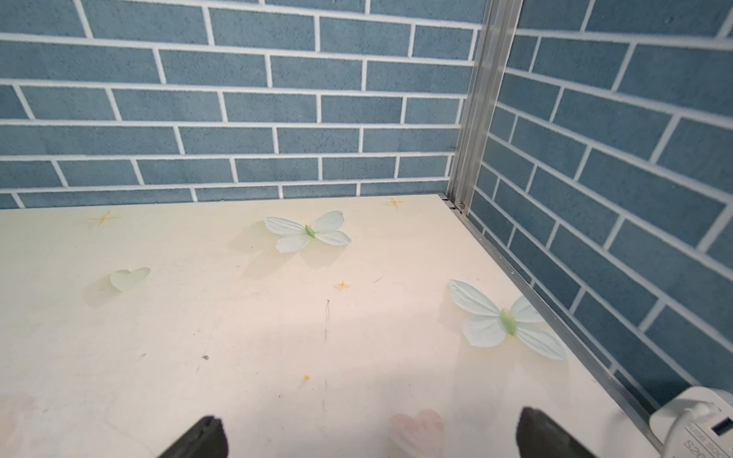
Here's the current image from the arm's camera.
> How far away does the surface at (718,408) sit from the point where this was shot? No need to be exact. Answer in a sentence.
Its depth is about 20 cm.
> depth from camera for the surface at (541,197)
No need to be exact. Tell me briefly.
Roughly 38 cm from the viewpoint.
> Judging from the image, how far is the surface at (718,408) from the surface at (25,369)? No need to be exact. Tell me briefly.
Somewhere around 49 cm.
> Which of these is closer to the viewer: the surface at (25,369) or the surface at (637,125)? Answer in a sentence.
The surface at (25,369) is nearer.
